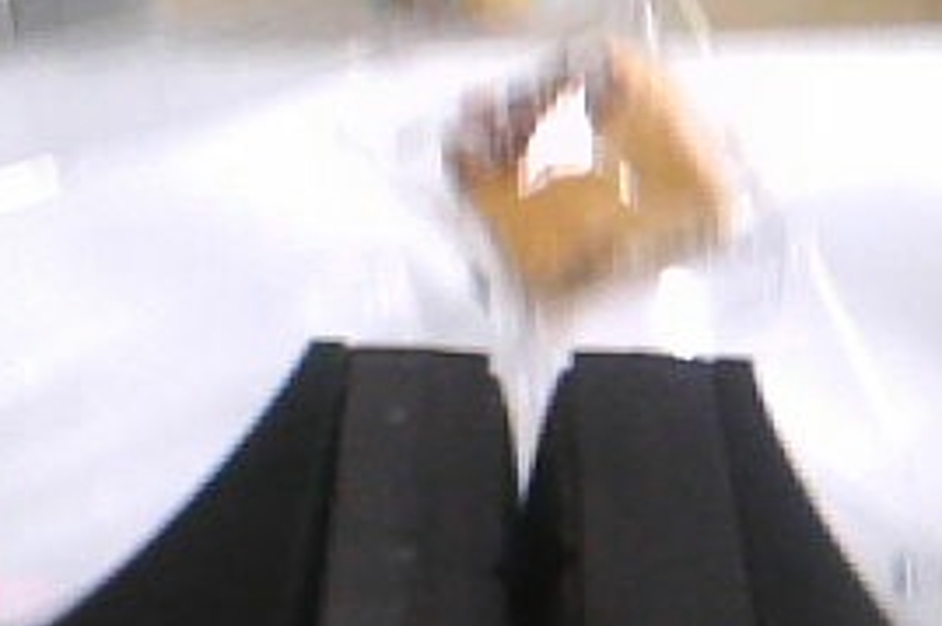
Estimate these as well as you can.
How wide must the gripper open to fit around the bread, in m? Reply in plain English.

I'd put it at 0.073 m.

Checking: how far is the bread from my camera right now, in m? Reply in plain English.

I'd say 0.532 m.

